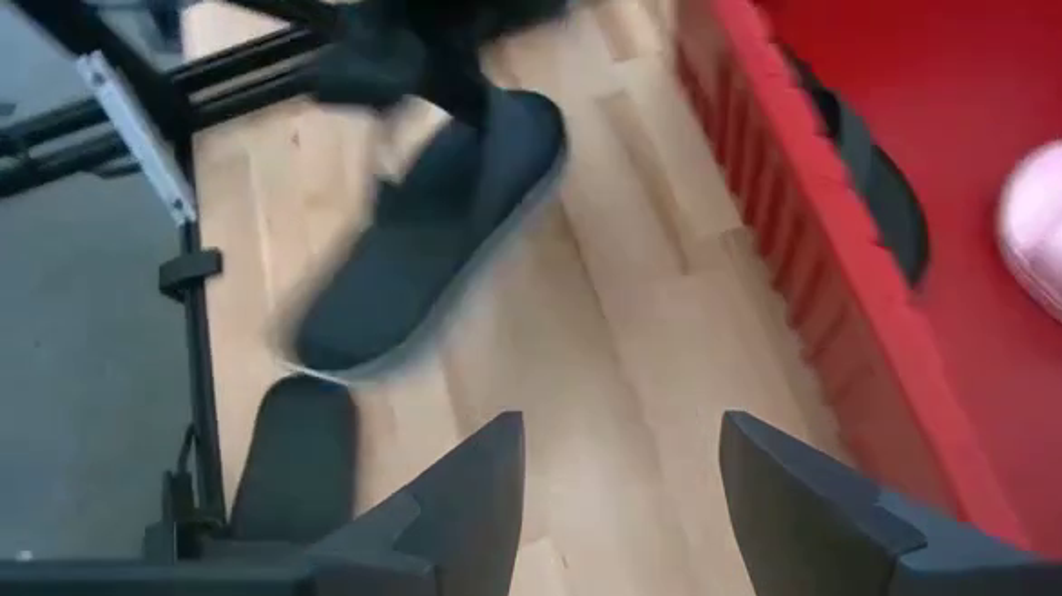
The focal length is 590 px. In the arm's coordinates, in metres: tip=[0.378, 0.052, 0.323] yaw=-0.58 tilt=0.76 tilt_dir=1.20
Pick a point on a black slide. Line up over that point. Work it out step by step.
Black slide: at (879, 180)
Going straight down, the gripper lands at: (681, 531)
Error right in the picture ≈ 0.168 m
Error up in the picture ≈ 0.255 m
Picture right, in the arm's axes = (cos(yaw), sin(yaw)) = (cos(-0.58), sin(-0.58)) = (0.836, -0.548)
Picture up, in the arm's axes = (-sin(yaw), cos(yaw)) = (0.548, 0.836)
Move = error right × picture right + error up × picture up = 0.168 × (0.836, -0.548) + 0.255 × (0.548, 0.836) = (0.280, 0.121) m
Goal = tip + move = (0.378, 0.052) + (0.280, 0.121) = (0.658, 0.173) m
Length of the move = √(0.280² + 0.121²) = 0.305 m
Lined up already (within 0.02 m)? 0.305 ≥ 0.02, so no
